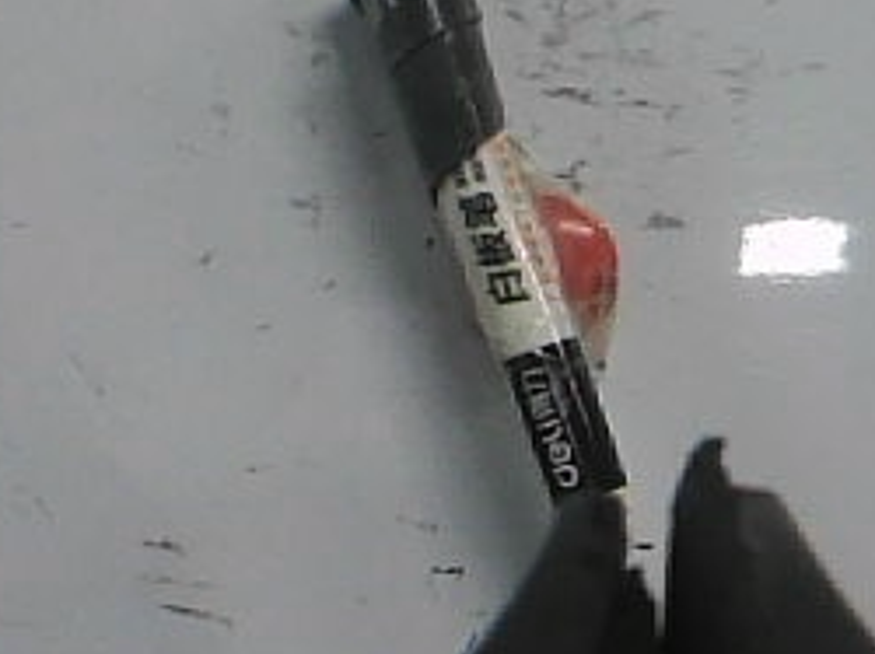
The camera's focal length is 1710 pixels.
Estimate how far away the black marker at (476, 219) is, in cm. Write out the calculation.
Actual size ~ 1.7 cm
Opposite edges: (445, 232), (533, 197)
Size in the image = sqrt((533 - 445)**2 + (232 - 197)**2) = 95 px
Distance from the camera = focal length * actual size / size in the image = 1710 * 1.7 / 95 = 30.6 cm
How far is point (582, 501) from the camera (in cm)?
11.8
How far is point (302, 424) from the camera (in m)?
0.327
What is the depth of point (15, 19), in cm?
33.4
